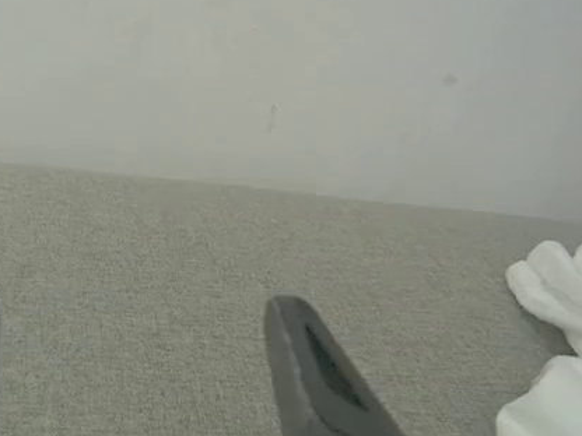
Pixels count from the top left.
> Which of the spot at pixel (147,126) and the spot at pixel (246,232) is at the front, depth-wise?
It's the spot at pixel (246,232).
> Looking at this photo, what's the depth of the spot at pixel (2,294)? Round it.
Roughly 10 inches.
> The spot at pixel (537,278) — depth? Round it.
It's 14 inches away.
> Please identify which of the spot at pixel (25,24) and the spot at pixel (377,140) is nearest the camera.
The spot at pixel (25,24) is the nearer one.
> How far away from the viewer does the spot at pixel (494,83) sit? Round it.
Maybe 22 inches.
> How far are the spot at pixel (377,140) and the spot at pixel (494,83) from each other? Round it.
Estimated: 4 inches.
